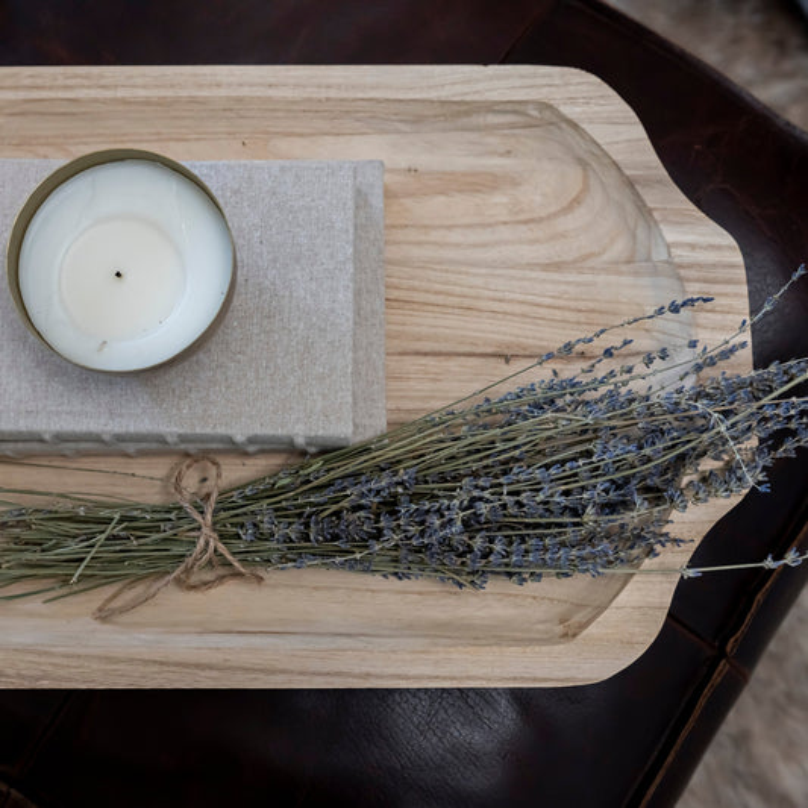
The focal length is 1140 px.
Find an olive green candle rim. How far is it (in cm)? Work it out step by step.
Pixel: (52, 188)
Opposite edges: (21, 209), (234, 285)
Apparent span = √((234 - 21)² + (285 - 209)²) = 226 px
Real span ≈ 8.3 cm
Distance from the camera = focal length · real span / apparent span = 1140 · 8.3 / 226 = 41.9 cm
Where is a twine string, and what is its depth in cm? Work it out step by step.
Pixel: (193, 558)
Opposite edges: (102, 620), (220, 464)
Apparent span = √((220 - 102)² + (620 - 464)²) = 196 px
Real span ≈ 7.9 cm
Distance from the camera = focal length · real span / apparent span = 1140 · 7.9 / 196 = 45.9 cm
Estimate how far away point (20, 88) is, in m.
0.488
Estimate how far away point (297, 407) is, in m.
0.450
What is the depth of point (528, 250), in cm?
49.2
